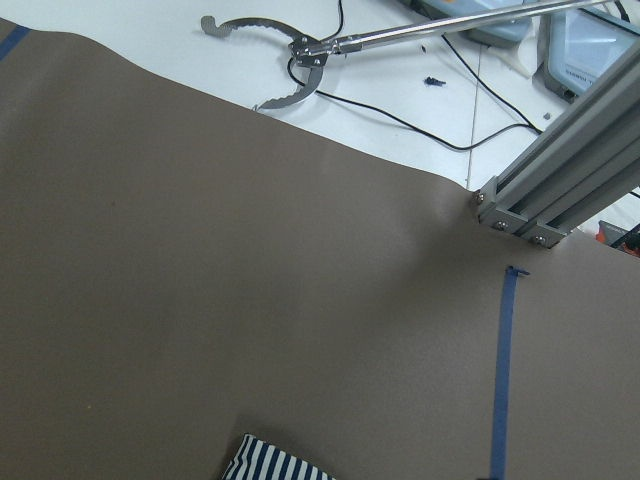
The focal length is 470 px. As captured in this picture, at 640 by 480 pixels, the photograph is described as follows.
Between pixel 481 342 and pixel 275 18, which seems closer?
pixel 481 342

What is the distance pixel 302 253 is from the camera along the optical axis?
0.310 meters

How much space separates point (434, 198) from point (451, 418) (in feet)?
0.531

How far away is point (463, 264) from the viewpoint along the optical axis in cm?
34.0

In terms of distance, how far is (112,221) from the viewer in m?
0.287

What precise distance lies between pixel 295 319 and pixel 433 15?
1.829ft

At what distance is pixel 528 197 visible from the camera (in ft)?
1.076

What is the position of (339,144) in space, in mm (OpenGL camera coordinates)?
(15, 77, -363)

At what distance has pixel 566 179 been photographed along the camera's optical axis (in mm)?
302

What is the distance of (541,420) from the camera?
29.8cm

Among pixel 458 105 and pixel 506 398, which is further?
pixel 458 105

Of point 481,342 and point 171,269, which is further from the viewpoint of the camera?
point 481,342

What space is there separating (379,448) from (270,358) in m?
0.080

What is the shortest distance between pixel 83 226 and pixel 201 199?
0.239 feet

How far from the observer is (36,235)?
0.271 metres

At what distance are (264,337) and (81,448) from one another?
0.107 m

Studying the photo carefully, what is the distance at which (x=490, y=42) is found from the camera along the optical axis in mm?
661

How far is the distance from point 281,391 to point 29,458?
12.6 cm

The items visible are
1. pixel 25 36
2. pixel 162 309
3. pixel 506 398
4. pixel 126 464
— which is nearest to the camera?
pixel 126 464

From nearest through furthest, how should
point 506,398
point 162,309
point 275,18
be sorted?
point 162,309
point 506,398
point 275,18

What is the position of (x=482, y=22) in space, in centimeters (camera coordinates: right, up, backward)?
(21.7, 29.6, -62.3)

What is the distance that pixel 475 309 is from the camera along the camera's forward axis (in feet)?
1.065

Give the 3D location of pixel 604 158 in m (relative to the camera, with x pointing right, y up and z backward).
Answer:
(0.172, 0.051, -0.281)
